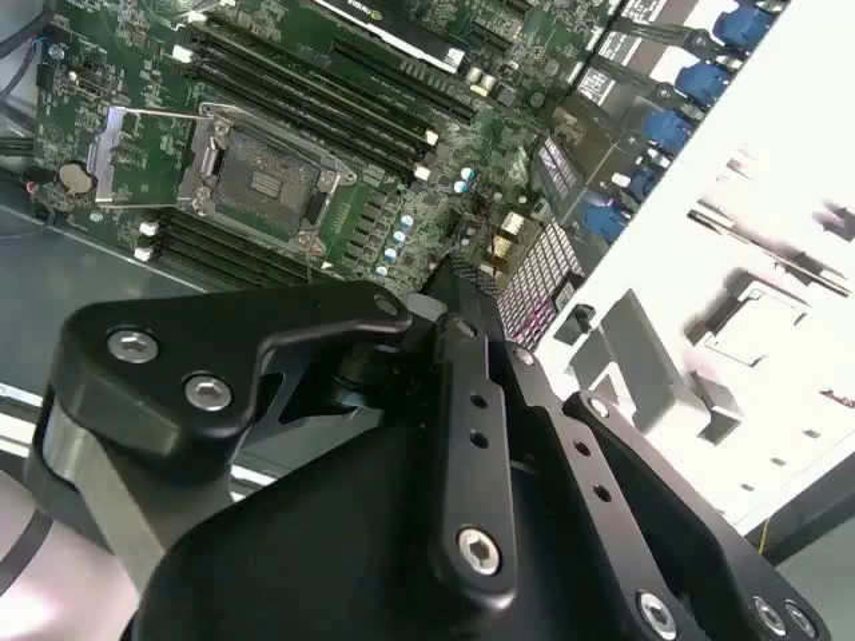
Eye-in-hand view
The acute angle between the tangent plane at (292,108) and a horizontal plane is 2 deg.
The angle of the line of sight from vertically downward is 33 deg.
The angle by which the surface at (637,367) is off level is 81 deg.
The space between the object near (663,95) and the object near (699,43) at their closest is 12 mm.
